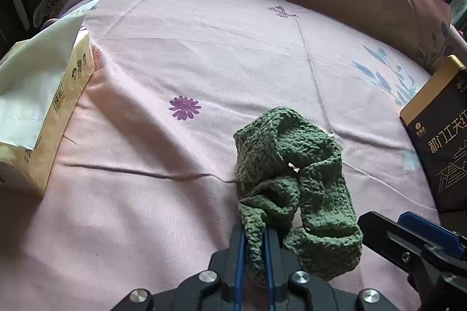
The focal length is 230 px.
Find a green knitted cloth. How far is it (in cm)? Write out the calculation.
Pixel: (289, 164)
Endpoints: (239, 201), (347, 188)
Apparent size = sqrt((347 - 239)^2 + (201 - 188)^2) = 109 px
Real size: about 6.2 cm
Distance = focal length * real size / apparent size = 230 * 6.2 / 109 = 13.1 cm
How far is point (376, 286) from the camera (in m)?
0.134
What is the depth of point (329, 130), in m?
0.196
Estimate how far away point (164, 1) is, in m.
0.242
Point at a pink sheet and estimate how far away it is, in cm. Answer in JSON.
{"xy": [137, 205], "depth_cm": 12.0}
